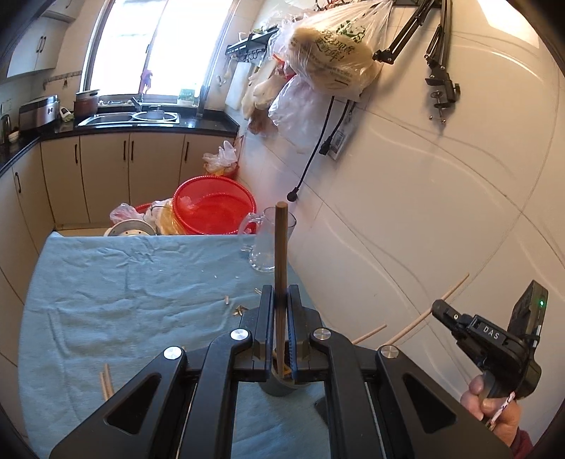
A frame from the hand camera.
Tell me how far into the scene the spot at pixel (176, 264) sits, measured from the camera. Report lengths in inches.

~18.4 in.

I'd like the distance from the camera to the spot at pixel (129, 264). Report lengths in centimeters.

~40.9 cm.

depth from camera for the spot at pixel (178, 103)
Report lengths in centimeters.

~141.5 cm.

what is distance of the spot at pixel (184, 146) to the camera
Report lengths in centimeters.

~119.7 cm.

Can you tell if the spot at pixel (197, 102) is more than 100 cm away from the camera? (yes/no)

Yes.

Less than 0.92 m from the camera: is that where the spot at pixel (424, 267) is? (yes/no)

Yes.

